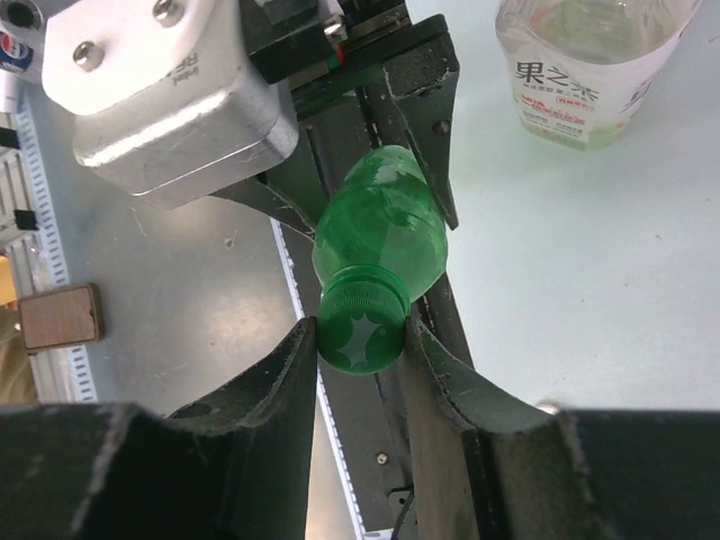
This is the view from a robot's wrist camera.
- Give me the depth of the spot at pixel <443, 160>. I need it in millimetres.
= 190
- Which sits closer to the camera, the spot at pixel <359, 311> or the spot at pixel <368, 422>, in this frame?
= spot at pixel <359, 311>
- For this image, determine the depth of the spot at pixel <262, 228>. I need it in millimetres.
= 466
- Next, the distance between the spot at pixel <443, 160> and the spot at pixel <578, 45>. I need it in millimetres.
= 79
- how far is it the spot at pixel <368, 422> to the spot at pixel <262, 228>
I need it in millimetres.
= 225
